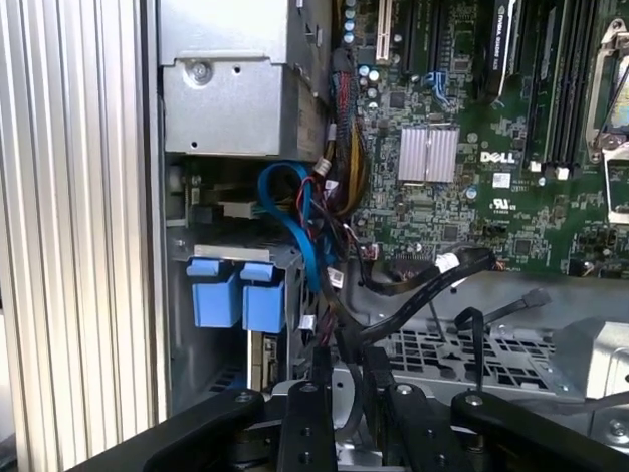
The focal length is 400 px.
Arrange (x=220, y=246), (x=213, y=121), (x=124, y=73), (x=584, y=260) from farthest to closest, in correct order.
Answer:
(x=124, y=73), (x=584, y=260), (x=220, y=246), (x=213, y=121)

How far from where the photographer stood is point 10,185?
0.417 m

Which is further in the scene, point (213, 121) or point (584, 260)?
point (584, 260)

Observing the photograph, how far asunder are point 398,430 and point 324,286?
0.157 m

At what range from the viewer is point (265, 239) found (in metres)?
0.253

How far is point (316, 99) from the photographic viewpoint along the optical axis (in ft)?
0.904

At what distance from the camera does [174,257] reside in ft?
0.745

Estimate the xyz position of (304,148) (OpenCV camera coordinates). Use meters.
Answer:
(-0.006, -0.056, 0.254)

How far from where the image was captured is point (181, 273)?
24.3 centimetres

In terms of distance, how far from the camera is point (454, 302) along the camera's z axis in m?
0.350

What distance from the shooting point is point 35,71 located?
39.2 centimetres

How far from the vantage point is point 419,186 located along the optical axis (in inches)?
12.82

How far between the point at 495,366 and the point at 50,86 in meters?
0.477

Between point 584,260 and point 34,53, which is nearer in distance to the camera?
point 584,260

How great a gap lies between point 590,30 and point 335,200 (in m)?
0.220

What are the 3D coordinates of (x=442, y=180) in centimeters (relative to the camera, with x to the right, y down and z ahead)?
(10.2, -4.4, 31.5)

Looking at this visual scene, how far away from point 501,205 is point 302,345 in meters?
0.194
